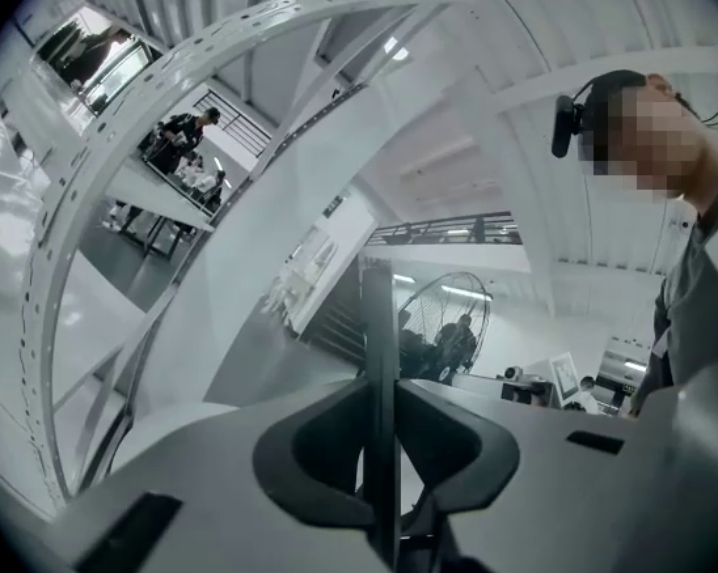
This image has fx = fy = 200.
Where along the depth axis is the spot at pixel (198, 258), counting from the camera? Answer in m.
Approximately 0.485 metres

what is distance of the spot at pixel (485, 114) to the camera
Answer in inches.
Approximately 38.6 inches

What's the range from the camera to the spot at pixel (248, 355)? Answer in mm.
Approximately 2287 millimetres

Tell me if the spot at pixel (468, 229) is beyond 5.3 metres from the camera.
No

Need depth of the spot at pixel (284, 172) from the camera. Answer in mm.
Approximately 544 millimetres

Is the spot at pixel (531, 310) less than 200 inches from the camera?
Yes

